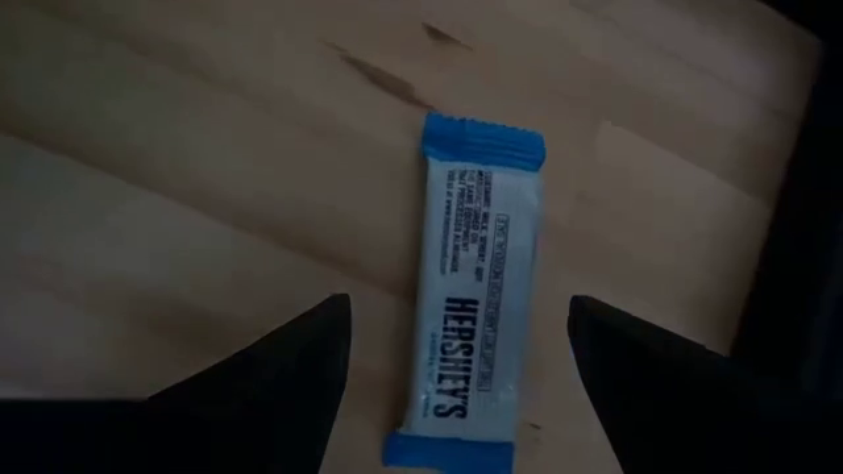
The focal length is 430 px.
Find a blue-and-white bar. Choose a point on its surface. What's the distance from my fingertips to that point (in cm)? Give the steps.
Where the fingertips would meet: at (467, 312), depth ≈ 10.9 cm
Blue-and-white bar: at (476, 275), depth ≈ 11.1 cm
Ahead = object depth − fingertip depth = 11.1 − 10.9 = 0.2 cm
Right of the fingertips ≈ 0.2 cm
Down from the fingertips ≈ -0.9 cm
Total distance = √(ahead² + right² + down²) = √(0.2² + 0.2² + (-0.9)²) = 0.9 cm
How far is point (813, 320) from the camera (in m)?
0.122
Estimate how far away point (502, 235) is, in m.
0.112
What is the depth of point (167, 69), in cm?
10.2
